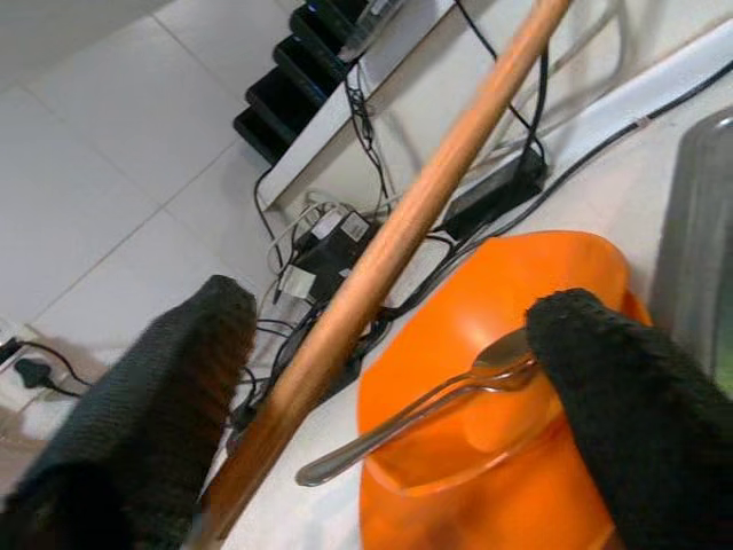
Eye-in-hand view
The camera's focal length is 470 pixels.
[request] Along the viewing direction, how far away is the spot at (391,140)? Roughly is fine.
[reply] Roughly 0.63 metres from the viewpoint.
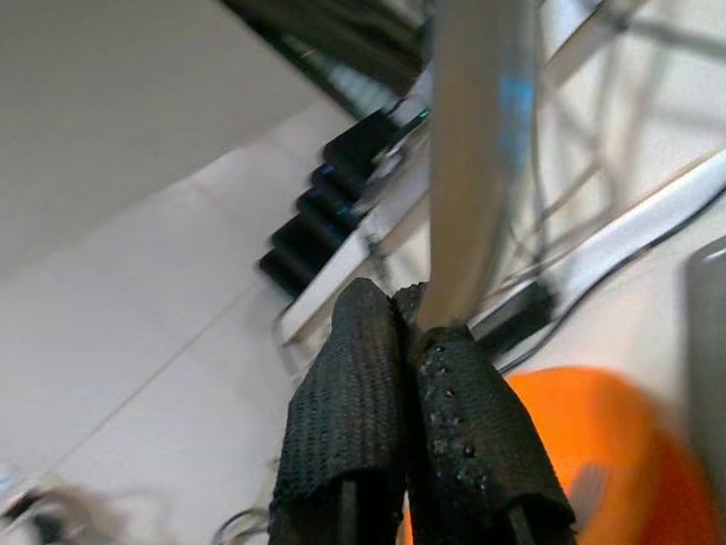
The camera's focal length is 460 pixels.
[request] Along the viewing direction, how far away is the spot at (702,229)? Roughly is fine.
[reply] Roughly 0.39 metres from the viewpoint.
